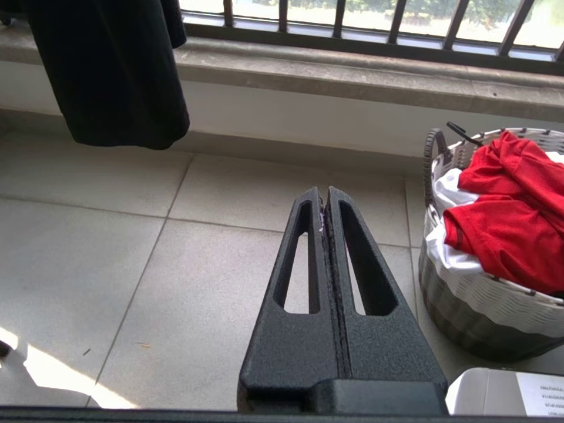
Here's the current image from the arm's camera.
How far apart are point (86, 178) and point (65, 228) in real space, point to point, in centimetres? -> approx. 17.0 cm
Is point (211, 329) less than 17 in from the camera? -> no
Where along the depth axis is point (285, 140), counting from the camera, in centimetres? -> approx. 104.6 cm
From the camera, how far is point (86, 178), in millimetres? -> approx. 1038 mm
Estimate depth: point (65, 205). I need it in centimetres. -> approx. 97.7 cm
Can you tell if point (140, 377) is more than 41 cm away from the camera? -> yes
